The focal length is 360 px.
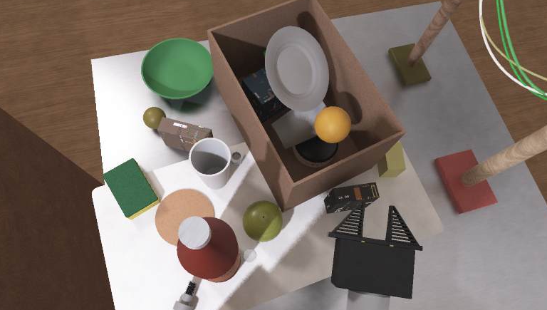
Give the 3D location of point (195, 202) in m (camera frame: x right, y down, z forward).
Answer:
(-0.143, 0.086, 0.657)

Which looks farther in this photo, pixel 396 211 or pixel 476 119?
pixel 476 119

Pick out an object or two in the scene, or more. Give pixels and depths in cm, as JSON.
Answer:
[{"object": "coin", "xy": [249, 255], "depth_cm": 63.0}, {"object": "coaster", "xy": [179, 211], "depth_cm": 64.9}, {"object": "box", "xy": [181, 133], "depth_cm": 63.0}, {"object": "ball", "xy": [153, 117], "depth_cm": 67.4}]

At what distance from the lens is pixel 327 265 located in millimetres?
634

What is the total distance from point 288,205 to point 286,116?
0.157 meters

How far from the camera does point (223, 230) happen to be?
0.436 metres

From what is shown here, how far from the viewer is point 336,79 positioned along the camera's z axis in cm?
67.8

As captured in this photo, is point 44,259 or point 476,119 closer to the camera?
point 476,119

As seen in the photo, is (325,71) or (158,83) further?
(158,83)

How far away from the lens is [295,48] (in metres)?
0.603

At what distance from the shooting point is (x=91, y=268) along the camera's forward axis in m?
1.136

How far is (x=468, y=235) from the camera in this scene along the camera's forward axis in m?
0.670

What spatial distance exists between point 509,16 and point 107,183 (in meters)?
2.441

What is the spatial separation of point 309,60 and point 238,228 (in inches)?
12.74

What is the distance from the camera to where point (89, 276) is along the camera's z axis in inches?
43.56

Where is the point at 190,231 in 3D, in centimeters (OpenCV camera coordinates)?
(-8.0, 7.4, 34.6)

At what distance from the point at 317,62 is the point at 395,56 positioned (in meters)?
0.262

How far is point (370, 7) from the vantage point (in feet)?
6.892
